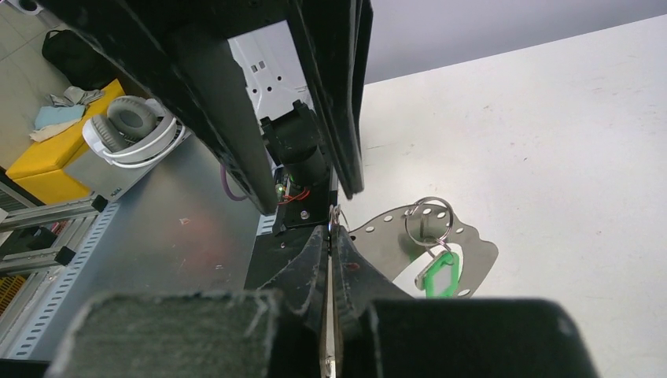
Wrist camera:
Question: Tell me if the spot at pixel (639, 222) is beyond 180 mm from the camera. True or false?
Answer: True

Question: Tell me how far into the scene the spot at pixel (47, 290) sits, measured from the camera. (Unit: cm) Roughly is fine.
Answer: About 58 cm

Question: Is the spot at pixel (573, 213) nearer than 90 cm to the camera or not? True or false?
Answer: True

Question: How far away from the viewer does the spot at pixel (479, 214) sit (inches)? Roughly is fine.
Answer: About 17 in

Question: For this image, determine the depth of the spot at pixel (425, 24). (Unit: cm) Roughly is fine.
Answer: About 71 cm

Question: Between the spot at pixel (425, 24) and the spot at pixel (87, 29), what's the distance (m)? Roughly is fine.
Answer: About 0.75 m

